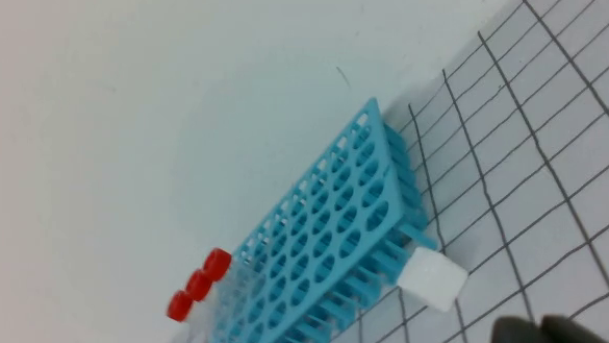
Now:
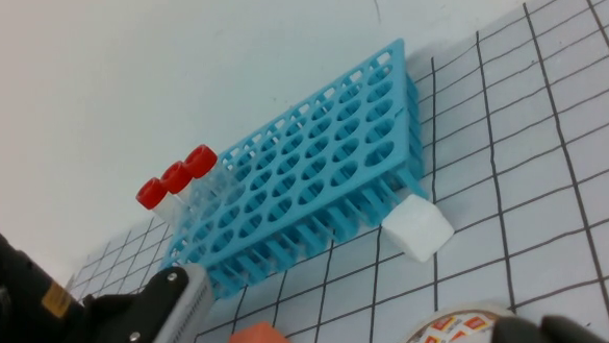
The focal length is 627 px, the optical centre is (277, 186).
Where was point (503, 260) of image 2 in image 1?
[519, 292]
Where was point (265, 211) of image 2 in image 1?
[288, 296]
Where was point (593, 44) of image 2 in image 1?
[550, 55]
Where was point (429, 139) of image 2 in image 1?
[424, 185]
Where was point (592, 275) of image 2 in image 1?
[604, 289]
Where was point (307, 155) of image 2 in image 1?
[314, 231]
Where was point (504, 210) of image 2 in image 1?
[508, 240]
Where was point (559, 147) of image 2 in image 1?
[544, 165]
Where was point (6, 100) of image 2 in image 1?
[32, 249]
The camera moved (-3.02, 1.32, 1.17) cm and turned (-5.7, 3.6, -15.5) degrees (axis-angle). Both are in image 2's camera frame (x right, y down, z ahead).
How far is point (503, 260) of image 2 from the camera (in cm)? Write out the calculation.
Same point in image 1: (519, 292)
Lens distortion: small
Corrected for the turn = (519, 292) rotated by (5.7, -3.6, 15.5) degrees = (444, 281)
Shift in x = 444 - 503 = -59 px
Pixels from centre = 444 - 277 = 167 px
Depth = (focal length · move right - pixels from centre · move ahead) / shift = (627 · (-3.02) - 167 · 1.17) / (-59) = (-1893.54 - 195.39) / (-59) = -2088.93 / (-59) = 35.4 cm
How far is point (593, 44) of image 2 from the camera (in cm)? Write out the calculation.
Same point in image 1: (550, 55)
Lens distortion: small
Corrected for the turn = (550, 55) rotated by (5.7, -3.6, 15.5) degrees = (543, 66)
Shift in x = 543 - 593 = -50 px
Pixels from centre = 543 - 277 = 266 px
Depth = (focal length · move right - pixels from centre · move ahead) / shift = (627 · (-3.02) - 266 · 1.17) / (-50) = (-1893.54 - 311.22) / (-50) = -2204.76 / (-50) = 44.1 cm
